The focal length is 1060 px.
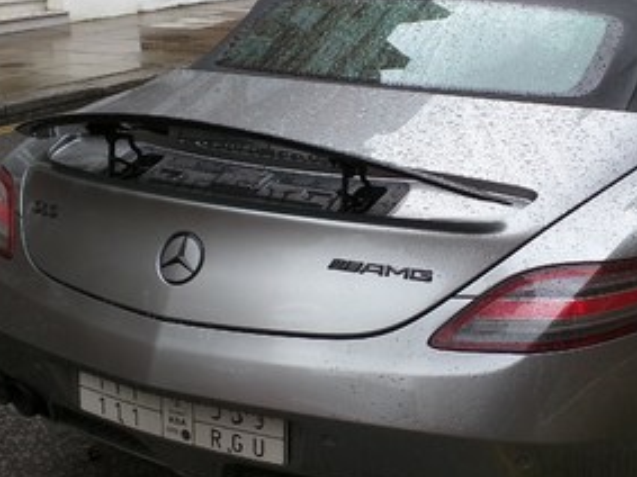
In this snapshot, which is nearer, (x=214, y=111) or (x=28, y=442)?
(x=214, y=111)

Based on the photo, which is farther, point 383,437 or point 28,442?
point 28,442

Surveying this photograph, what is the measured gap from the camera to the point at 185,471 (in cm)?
248

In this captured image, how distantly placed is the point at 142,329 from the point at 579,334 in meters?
0.94

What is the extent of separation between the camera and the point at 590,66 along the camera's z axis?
9.03 feet

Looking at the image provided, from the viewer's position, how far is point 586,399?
82.0 inches

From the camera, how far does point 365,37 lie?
3.12 m

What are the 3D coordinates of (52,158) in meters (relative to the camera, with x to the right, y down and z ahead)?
(-0.67, -0.21, 2.79)

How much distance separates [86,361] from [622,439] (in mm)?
1186

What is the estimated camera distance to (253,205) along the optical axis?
7.58ft

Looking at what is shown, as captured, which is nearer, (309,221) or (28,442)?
(309,221)

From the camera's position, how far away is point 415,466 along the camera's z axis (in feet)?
7.04

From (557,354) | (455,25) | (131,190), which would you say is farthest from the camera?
(455,25)

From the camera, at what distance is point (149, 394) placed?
7.94 ft

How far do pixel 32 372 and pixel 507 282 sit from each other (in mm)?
1220

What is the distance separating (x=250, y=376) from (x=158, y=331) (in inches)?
10.2

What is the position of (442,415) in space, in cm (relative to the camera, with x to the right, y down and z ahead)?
(24, 34, 208)

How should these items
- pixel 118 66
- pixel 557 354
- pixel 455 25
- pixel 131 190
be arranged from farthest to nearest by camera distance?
pixel 118 66 > pixel 455 25 > pixel 131 190 > pixel 557 354

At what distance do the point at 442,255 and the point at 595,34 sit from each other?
1.07m

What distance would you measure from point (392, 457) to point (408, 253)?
41cm

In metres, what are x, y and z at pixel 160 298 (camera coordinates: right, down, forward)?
(-0.34, 0.13, 2.36)

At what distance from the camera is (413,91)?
2.78 metres

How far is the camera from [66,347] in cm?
253
